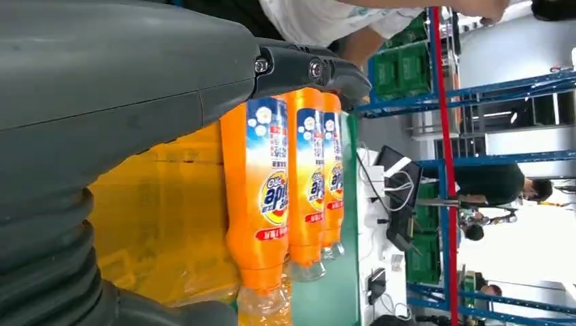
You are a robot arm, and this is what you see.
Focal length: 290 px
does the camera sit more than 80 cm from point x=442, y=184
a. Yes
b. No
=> a
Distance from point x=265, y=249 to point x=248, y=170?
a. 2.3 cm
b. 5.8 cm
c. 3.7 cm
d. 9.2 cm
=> d
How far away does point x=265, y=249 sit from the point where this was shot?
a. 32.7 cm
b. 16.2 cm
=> a
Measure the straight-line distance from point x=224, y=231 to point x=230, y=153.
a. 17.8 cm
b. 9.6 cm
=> b
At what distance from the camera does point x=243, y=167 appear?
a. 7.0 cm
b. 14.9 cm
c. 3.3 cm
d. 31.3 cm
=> d
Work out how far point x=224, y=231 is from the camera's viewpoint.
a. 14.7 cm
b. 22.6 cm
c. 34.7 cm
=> c
